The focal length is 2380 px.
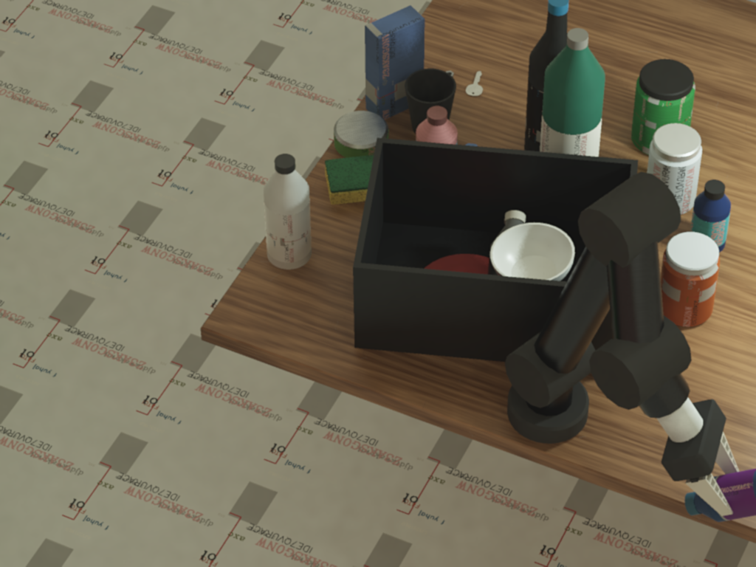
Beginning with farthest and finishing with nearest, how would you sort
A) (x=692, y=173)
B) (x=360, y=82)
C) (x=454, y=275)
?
(x=360, y=82) → (x=692, y=173) → (x=454, y=275)

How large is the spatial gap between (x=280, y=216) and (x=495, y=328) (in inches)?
14.08

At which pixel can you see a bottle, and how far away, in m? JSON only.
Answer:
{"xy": [734, 495], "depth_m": 3.040}

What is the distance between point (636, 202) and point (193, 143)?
1984 mm

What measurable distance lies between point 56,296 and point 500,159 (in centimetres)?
129.7

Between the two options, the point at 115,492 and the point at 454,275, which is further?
the point at 115,492

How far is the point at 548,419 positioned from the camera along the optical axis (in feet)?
10.75

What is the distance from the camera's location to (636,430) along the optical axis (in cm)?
330.7

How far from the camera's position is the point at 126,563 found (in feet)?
13.28

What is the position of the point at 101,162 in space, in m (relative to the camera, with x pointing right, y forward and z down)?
(-0.548, 4.706, -0.239)

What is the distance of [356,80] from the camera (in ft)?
15.96

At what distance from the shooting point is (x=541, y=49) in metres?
3.52

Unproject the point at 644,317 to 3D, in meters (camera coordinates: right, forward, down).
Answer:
(0.327, 2.910, 0.041)

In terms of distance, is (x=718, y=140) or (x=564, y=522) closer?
(x=718, y=140)

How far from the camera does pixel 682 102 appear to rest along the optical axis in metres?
3.59

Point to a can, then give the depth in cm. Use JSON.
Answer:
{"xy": [359, 133], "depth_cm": 366.3}

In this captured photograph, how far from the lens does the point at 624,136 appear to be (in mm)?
3705

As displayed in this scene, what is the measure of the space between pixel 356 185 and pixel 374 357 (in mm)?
319

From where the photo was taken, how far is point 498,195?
350.3 centimetres
